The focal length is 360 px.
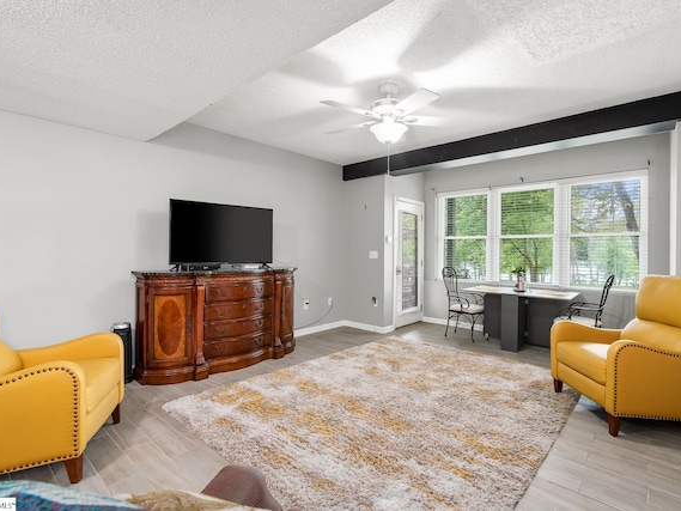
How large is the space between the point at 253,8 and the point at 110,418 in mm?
2964

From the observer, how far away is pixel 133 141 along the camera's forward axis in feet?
12.6

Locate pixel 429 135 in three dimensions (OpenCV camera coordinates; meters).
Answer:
(1.11, -1.49, 4.43)

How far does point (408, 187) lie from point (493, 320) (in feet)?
8.26

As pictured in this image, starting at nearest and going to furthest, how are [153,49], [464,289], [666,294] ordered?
[153,49]
[666,294]
[464,289]

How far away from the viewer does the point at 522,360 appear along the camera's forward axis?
4132 mm

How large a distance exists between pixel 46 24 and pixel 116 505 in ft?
7.92

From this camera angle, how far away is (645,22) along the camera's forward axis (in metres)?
2.14

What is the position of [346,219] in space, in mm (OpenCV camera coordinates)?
(114, -606, 6084)

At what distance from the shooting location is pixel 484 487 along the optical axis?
74.6 inches

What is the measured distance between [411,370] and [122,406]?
2.63 m

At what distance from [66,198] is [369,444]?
3.42 metres

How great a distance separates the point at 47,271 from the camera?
3379 mm

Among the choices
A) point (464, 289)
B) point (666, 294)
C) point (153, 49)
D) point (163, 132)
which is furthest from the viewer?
point (464, 289)

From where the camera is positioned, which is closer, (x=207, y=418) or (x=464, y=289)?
(x=207, y=418)

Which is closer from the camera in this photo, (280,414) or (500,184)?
(280,414)

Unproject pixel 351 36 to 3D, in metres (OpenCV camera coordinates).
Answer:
(0.08, -1.45, 2.38)

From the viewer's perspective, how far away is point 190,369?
3.60 m

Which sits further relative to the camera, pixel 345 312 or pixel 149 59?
pixel 345 312

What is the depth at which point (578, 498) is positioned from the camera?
1.81 meters

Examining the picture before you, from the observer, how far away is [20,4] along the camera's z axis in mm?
1773

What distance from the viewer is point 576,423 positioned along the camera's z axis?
2602mm

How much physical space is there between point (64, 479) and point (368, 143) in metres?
4.27
